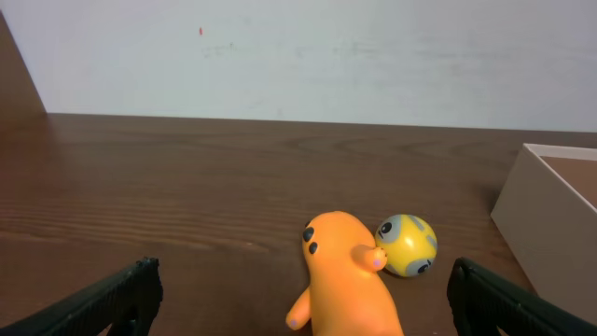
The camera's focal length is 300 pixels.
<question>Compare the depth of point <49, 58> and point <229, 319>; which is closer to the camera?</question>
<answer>Point <229, 319> is nearer.</answer>
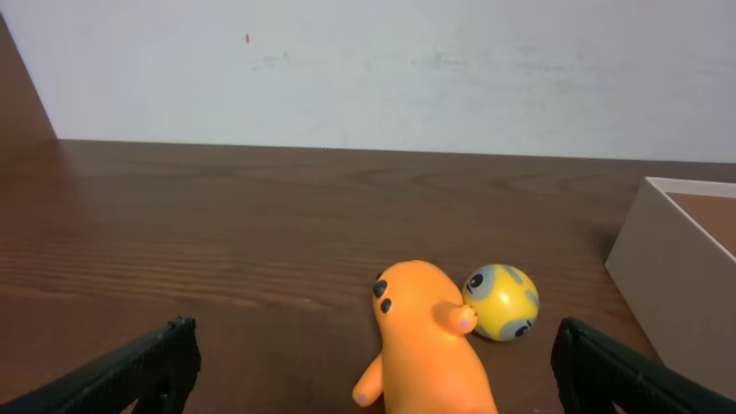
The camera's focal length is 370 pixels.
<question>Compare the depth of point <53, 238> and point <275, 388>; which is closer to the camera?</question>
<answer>Point <275, 388> is nearer.</answer>
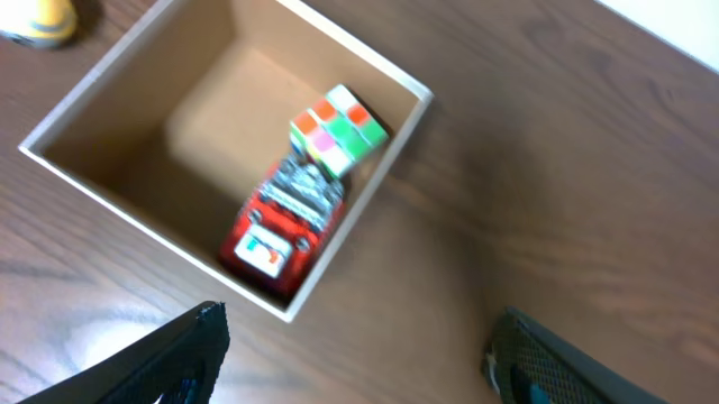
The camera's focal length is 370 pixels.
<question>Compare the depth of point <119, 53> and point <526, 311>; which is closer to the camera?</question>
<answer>Point <119, 53> is nearer.</answer>
